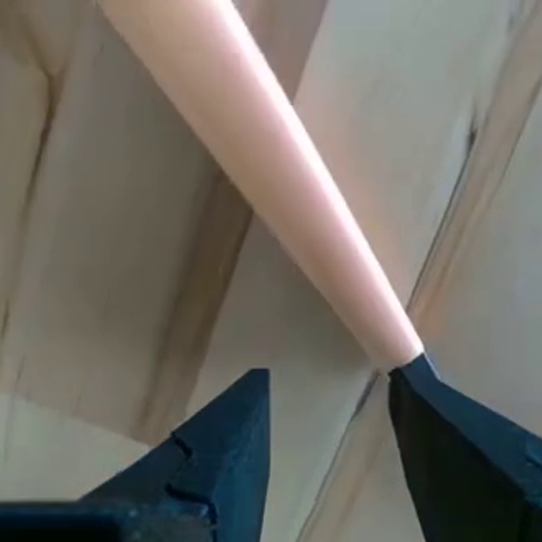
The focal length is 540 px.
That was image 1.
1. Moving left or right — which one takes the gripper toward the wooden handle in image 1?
left
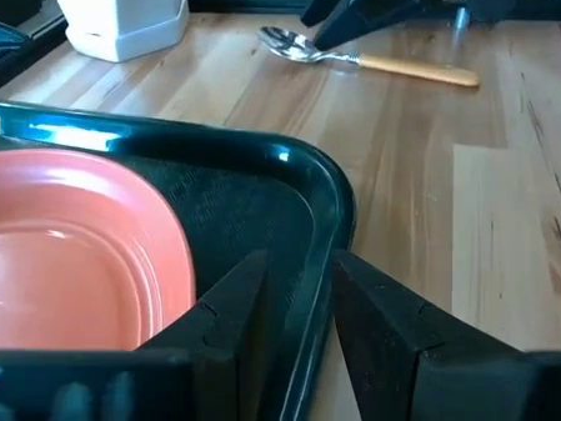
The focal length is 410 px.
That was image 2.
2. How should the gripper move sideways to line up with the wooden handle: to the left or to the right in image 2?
right
